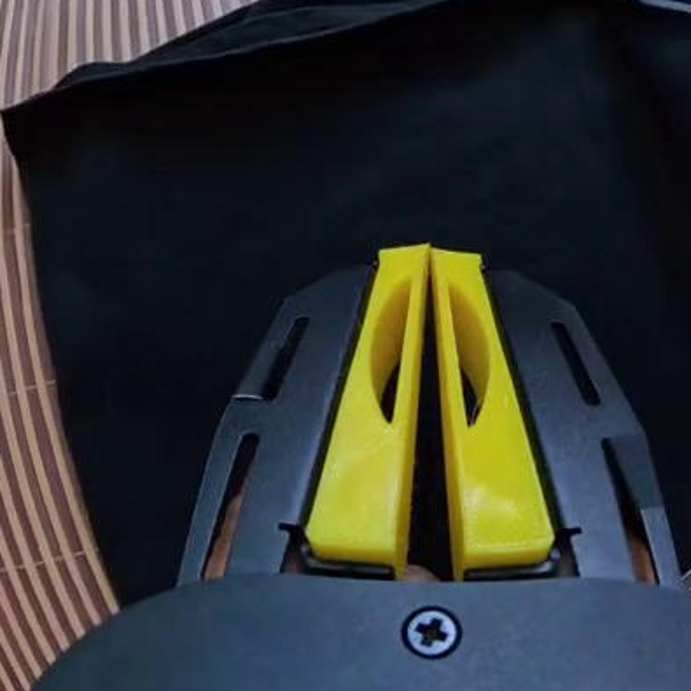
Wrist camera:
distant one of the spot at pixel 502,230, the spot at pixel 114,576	The spot at pixel 502,230.
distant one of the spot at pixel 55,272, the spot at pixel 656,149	The spot at pixel 656,149.
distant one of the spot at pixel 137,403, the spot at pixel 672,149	The spot at pixel 672,149.
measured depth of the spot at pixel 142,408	234 mm.
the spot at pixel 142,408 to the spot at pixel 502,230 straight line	215 mm.
